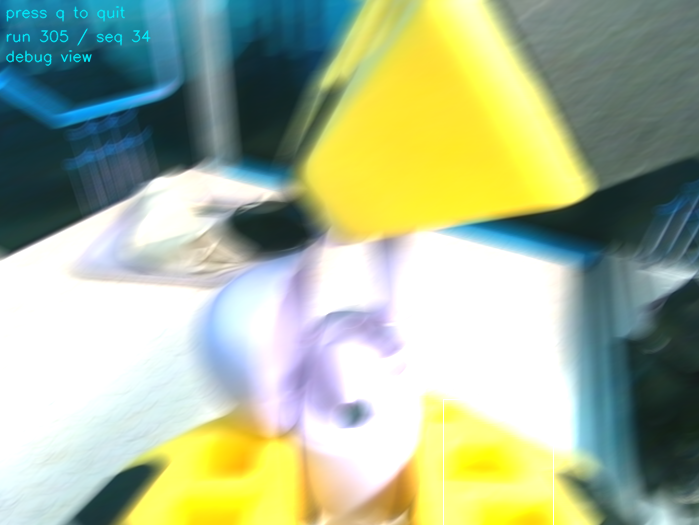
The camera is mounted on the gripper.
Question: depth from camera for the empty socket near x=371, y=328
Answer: 8.6 cm

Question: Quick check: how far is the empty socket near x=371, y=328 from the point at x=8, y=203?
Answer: 65.8 cm

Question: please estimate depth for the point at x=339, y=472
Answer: 6.2 cm

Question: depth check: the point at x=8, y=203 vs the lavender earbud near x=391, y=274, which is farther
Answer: The point at x=8, y=203

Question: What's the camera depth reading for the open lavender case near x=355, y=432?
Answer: 6.2 cm

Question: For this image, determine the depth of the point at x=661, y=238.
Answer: 61.9 cm

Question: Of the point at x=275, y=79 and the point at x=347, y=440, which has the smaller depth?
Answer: The point at x=347, y=440

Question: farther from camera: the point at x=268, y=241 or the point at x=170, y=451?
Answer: The point at x=268, y=241

